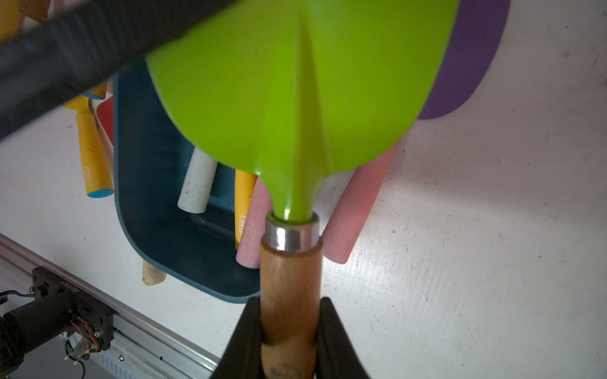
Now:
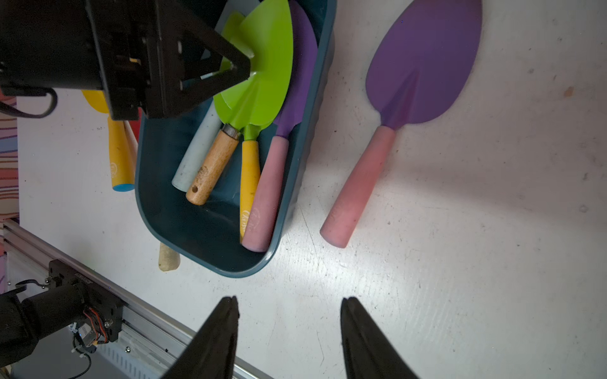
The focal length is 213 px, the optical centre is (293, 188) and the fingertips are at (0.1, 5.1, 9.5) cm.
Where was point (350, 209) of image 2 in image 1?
[350, 221]
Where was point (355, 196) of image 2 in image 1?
[356, 207]
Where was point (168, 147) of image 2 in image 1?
[145, 152]
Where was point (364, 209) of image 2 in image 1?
[366, 220]
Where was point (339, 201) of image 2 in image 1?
[338, 211]
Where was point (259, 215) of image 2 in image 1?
[254, 230]
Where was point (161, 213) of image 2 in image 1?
[145, 228]
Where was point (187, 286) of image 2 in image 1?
[177, 295]
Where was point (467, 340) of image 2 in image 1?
[477, 355]
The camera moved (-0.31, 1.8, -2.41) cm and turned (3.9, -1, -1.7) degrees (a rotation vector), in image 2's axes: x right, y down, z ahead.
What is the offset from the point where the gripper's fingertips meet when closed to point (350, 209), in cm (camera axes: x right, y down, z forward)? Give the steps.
In image 1: (350, 221)
Lens distortion: small
Corrected for the turn = (350, 221) rotated by (-3.9, 1, 1.7) degrees = (354, 238)
Parallax in y = 238 − 209 = 29 px
Pixels from centre = 238 − 188 = 50 px
Depth = (focal length × move down − pixels from centre × move ahead) ÷ parallax = (213 × 1.8 − 50 × (-2.41)) ÷ 29 = (383.4 − (-120.5)) ÷ 29 = 503.9 ÷ 29 = 17.4 cm
Right of the camera = (x − centre x) × depth ÷ focal length = (350 − 293) × 17.4 ÷ 213 = 4.7 cm
Down from the camera = (y − centre y) × depth ÷ focal length = (209 − 188) × 17.4 ÷ 213 = 1.7 cm
Offset = (right, down, depth) − fingertips = (4.7, 1.7, 17.4) − (0.1, 5.1, 9.5) = (4.6, -3.4, 7.9) cm
Between the fingers? no
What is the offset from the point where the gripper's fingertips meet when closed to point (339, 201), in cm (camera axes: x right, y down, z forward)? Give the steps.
In image 1: (338, 211)
Lens distortion: small
Corrected for the turn = (338, 211) rotated by (-3.9, 1, 1.7) degrees = (341, 227)
Parallax in y = 227 − 201 = 26 px
Pixels from centre = 227 − 188 = 39 px
Depth = (focal length × move down − pixels from centre × move ahead) ÷ parallax = (213 × 1.8 − 39 × (-2.41)) ÷ 26 = (383.4 − (-93.99)) ÷ 26 = 477.39 ÷ 26 = 18.4 cm
Right of the camera = (x − centre x) × depth ÷ focal length = (339 − 293) × 18.4 ÷ 213 = 4.0 cm
Down from the camera = (y − centre y) × depth ÷ focal length = (201 − 188) × 18.4 ÷ 213 = 1.1 cm
Offset = (right, down, depth) − fingertips = (4.0, 1.1, 18.4) − (0.1, 5.1, 9.5) = (3.9, -4.0, 8.9) cm
Between the fingers? no
